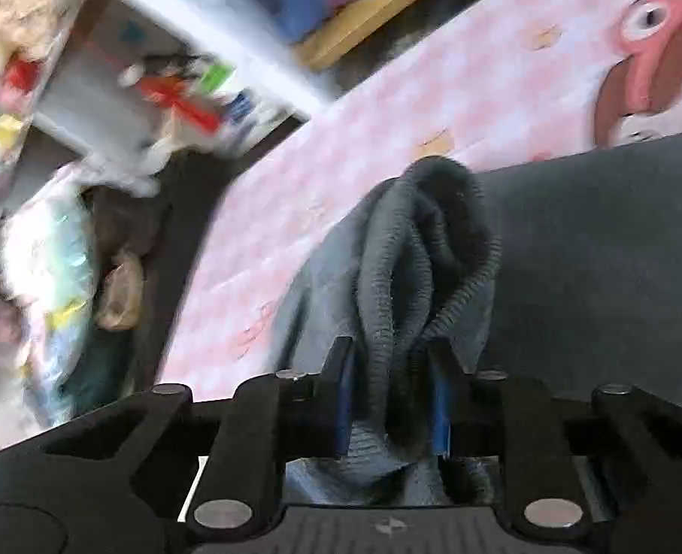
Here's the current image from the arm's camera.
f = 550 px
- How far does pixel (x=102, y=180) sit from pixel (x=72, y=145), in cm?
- Around 18.0 cm
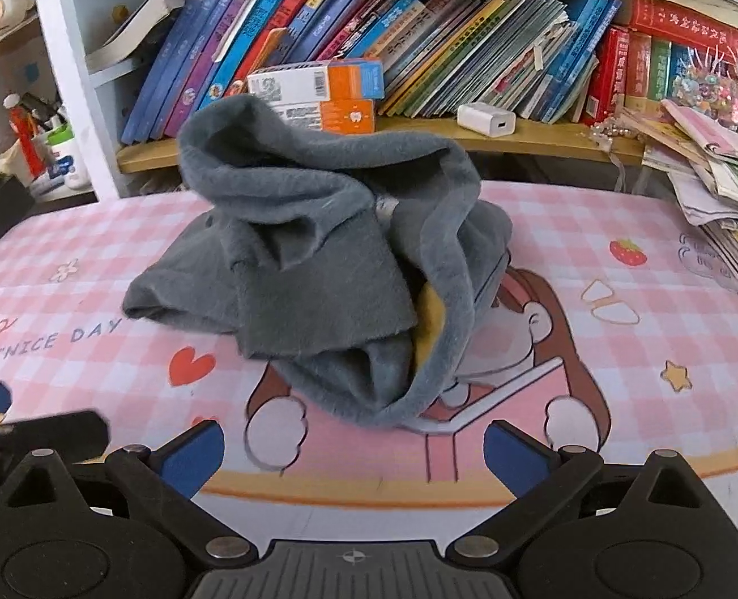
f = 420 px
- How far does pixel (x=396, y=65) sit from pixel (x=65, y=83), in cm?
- Around 39.9 cm
